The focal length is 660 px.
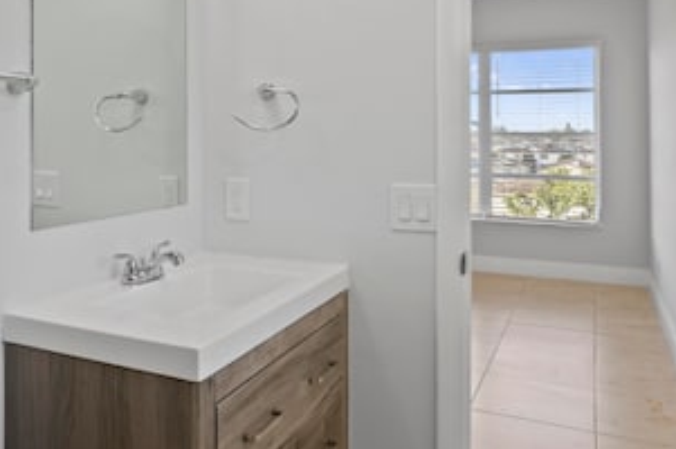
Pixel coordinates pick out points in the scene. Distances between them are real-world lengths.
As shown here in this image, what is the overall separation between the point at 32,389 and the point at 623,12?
5.32 meters

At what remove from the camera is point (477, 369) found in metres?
3.81

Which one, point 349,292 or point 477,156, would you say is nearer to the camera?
point 349,292

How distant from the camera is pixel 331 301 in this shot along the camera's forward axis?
1.93 metres

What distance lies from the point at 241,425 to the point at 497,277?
470 cm

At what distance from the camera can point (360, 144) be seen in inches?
78.6

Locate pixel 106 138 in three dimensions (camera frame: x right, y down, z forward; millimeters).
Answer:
(-648, -240, 1763)

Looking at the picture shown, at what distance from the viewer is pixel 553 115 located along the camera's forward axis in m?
5.76

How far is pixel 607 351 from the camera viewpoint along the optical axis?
4133 mm

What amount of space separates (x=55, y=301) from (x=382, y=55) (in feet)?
3.70

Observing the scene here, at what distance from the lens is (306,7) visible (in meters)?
1.99

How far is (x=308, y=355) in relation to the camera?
70.3 inches

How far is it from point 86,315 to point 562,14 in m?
5.14

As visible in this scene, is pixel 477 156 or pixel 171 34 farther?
pixel 477 156

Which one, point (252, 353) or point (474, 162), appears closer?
point (252, 353)

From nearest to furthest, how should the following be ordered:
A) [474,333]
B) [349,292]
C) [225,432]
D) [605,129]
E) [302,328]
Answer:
[225,432]
[302,328]
[349,292]
[474,333]
[605,129]

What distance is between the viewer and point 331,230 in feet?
6.77

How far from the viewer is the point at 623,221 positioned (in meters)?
5.66

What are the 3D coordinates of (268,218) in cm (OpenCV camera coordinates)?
(-23, -2, 213)

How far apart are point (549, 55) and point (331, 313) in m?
4.48

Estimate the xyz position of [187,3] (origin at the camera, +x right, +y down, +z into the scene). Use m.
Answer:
(-0.50, -0.73, 2.05)

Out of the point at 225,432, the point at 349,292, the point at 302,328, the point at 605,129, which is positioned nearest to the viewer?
the point at 225,432

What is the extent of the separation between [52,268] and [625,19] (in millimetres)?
5127
